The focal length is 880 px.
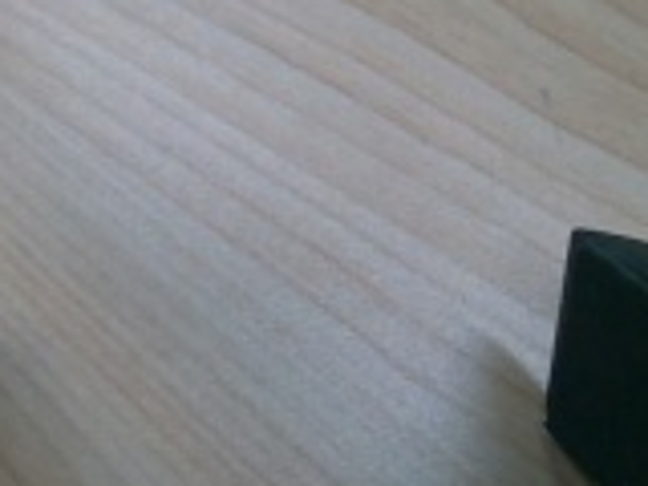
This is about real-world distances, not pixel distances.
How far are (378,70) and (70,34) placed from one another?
4.6 centimetres

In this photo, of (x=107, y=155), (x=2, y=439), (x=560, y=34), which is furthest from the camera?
(x=560, y=34)

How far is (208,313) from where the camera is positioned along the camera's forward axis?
11.0cm

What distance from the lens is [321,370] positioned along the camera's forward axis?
0.11 metres

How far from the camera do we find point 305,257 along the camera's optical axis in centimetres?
11.6

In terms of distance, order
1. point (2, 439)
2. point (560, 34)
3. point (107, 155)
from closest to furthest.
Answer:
point (2, 439)
point (107, 155)
point (560, 34)

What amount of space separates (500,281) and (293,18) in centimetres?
5.0

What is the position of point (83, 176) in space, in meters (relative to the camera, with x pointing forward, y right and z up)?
(0.116, -0.033, 0.009)

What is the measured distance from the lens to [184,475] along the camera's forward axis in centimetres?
10.0

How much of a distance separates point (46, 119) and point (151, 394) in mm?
43

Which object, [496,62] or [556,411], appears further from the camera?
[496,62]

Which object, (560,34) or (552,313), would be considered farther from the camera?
(560,34)

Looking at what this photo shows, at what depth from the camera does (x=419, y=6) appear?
0.14m

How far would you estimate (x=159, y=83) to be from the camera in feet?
0.41

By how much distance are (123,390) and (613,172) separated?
0.242 ft

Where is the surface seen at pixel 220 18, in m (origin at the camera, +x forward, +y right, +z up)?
(0.134, -0.016, 0.034)

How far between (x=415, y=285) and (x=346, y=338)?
1.2cm

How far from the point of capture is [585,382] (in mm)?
89

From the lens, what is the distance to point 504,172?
127 millimetres

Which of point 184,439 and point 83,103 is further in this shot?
point 83,103

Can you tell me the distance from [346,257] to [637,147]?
4.6cm

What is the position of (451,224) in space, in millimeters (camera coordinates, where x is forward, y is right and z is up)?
(122, 16, 2)

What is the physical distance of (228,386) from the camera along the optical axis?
0.11 m
